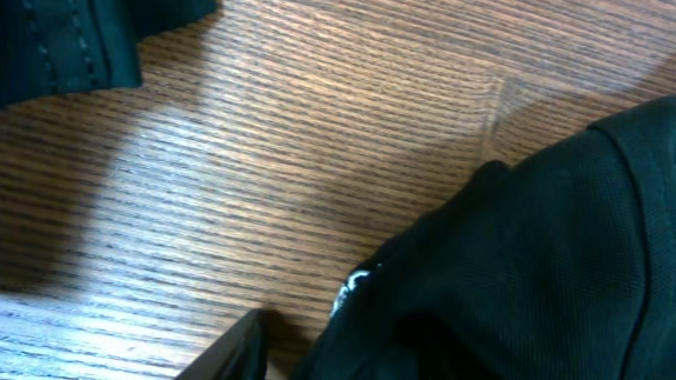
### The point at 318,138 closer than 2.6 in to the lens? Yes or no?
No.

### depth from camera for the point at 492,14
4.1 in.

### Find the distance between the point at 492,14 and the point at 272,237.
3.4 in.

